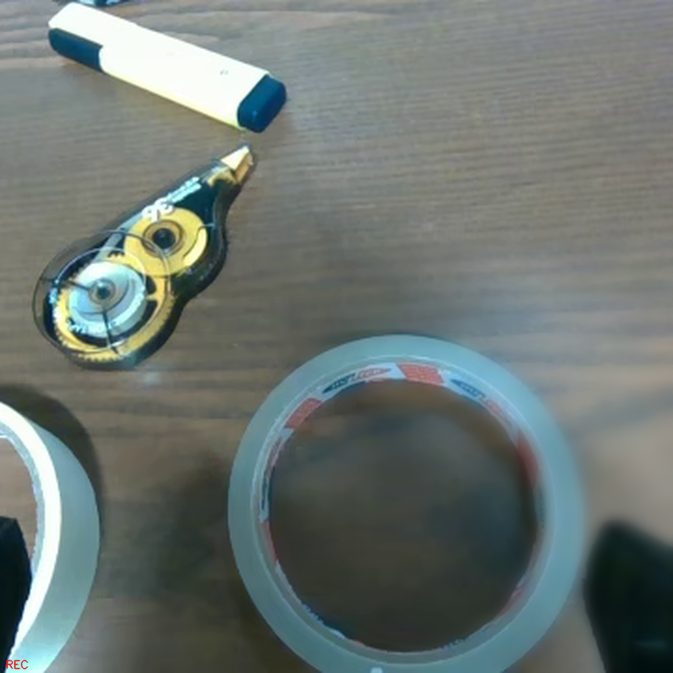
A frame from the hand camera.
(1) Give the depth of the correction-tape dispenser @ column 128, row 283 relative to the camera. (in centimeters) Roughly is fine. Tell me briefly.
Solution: Approximately 20 centimeters.
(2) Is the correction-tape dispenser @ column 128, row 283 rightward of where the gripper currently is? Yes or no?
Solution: No.
